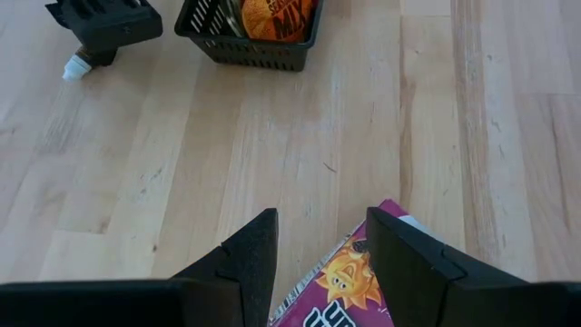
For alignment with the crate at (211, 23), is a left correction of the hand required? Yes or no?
Yes
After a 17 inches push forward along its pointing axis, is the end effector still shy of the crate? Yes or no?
No
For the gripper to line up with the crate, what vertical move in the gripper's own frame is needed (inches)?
3.4 up
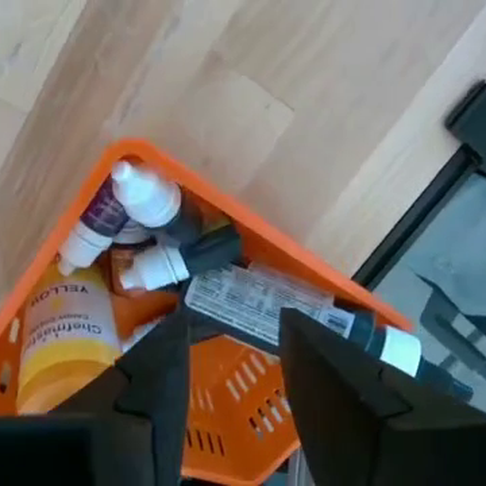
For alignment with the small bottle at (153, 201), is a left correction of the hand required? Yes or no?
Yes
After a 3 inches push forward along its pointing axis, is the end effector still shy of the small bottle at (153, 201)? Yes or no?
No
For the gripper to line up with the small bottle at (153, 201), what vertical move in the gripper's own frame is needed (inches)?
0.9 up
